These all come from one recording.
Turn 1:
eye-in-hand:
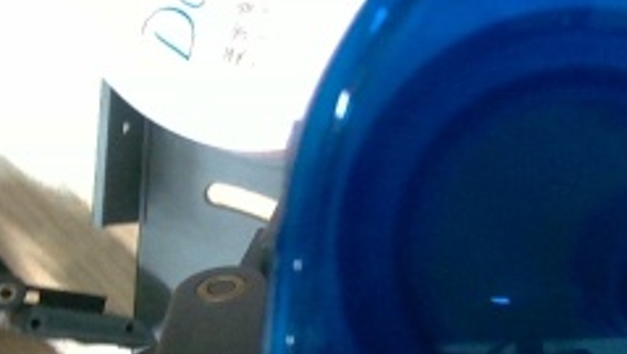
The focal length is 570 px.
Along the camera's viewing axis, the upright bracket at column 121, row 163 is 191 millimetres out.
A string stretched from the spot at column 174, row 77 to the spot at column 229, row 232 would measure 81 millimetres.
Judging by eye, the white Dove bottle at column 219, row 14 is 145 millimetres from the camera.
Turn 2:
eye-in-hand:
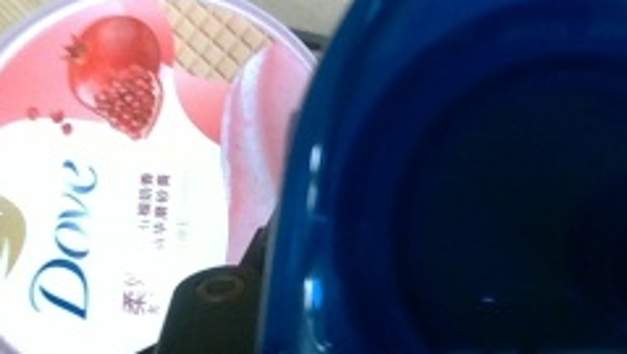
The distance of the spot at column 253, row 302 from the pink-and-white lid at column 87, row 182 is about 74 millimetres.
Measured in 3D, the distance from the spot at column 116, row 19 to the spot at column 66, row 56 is 14 millimetres.
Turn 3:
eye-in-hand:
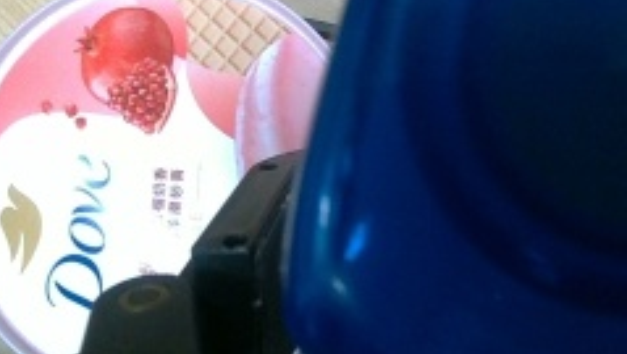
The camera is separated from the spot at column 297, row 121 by 120 millimetres.
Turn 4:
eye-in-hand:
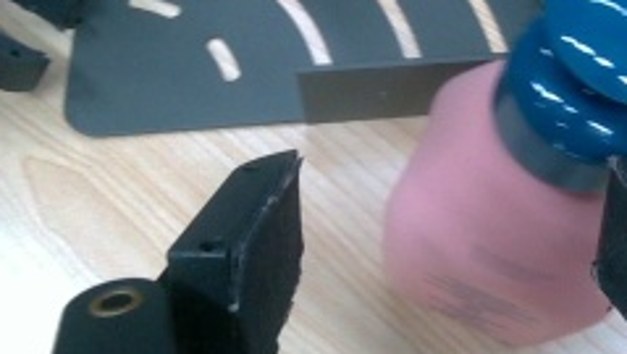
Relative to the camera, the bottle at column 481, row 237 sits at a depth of 138 millimetres.
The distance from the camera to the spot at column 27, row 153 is 252 millimetres.
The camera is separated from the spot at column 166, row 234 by 234 millimetres.
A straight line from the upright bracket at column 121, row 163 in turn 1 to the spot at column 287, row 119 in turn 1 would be 72 millimetres long.
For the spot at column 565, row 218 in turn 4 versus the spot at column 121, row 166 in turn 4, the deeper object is the spot at column 121, row 166 in turn 4.
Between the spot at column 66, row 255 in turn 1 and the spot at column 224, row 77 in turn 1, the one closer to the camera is the spot at column 224, row 77 in turn 1.
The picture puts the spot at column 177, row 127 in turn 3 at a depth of 130 millimetres.
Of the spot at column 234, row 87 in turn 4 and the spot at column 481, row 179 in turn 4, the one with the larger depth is the spot at column 234, row 87 in turn 4.
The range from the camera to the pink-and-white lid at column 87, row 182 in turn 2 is 135 millimetres.
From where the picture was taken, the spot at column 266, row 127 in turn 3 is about 127 millimetres away.
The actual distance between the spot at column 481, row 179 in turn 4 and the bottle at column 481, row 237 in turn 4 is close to 17 millimetres.
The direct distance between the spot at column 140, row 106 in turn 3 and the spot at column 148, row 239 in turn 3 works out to 29 millimetres.
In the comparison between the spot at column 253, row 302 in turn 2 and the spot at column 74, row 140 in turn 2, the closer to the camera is the spot at column 253, row 302 in turn 2.
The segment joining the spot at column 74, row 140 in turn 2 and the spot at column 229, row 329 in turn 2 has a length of 83 millimetres.
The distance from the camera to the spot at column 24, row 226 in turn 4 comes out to 240 millimetres.
